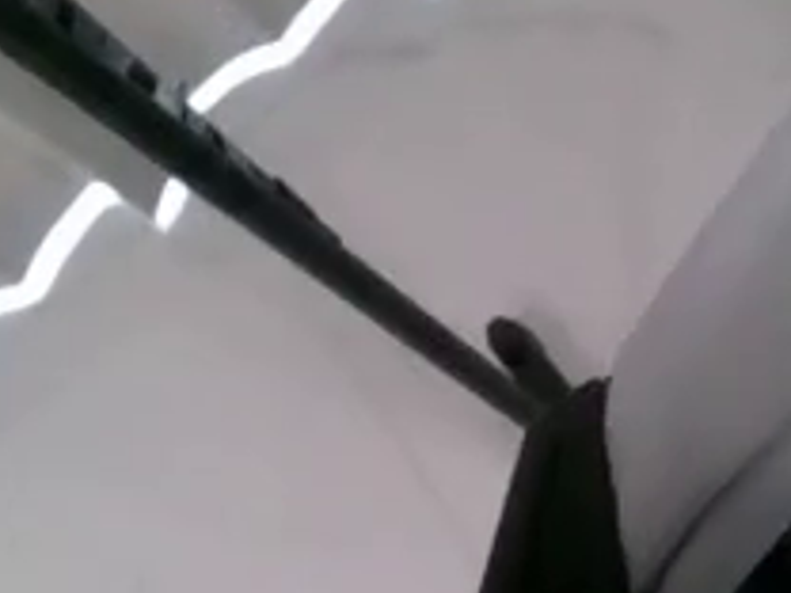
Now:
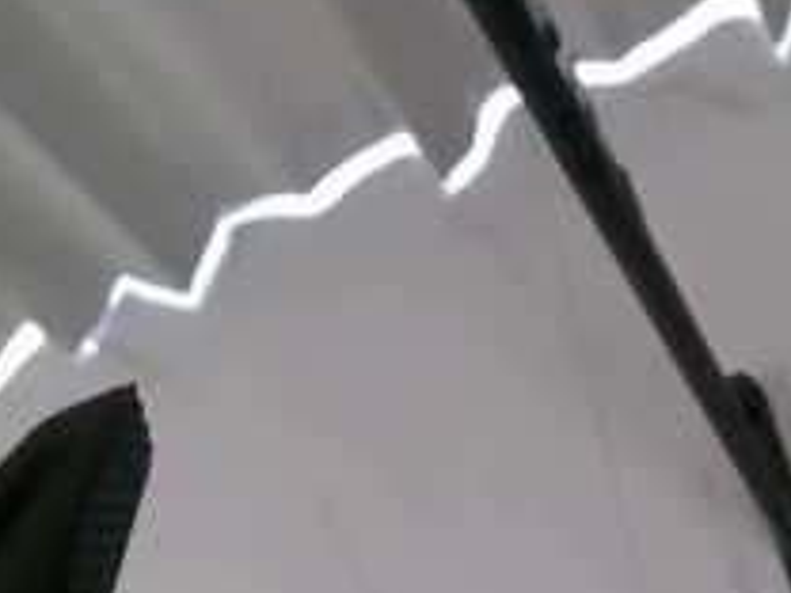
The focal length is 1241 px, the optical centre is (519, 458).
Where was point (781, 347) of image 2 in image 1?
[527, 279]
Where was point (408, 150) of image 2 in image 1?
[108, 201]
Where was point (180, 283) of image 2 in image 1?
out of view
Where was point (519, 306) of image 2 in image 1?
[265, 317]
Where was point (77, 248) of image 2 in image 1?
out of view
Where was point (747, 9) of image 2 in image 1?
out of view
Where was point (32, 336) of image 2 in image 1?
out of view
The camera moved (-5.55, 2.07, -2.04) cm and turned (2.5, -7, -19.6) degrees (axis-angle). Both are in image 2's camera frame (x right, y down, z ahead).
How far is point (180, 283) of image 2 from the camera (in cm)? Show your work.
Match in image 1: out of view, so can't triangulate
Depth ~ 159.7 cm
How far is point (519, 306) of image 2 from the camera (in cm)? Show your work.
Match in image 1: (265, 317)
Lens distortion: small
Without the rotation = (265, 317) rotated by (-2.5, 7, 19.6) degrees = (469, 322)
Shift in x = 469 - 519 = -50 px
Pixels from centre = 469 - 519 = -50 px
Depth = (focal length * move right - pixels from centre * move ahead) / shift = (1241 * (-5.55) - (-50) * (-2.04)) / (-50) = (-6887.55 - 102) / (-50) = -6989.55 / (-50) = 139.8 cm
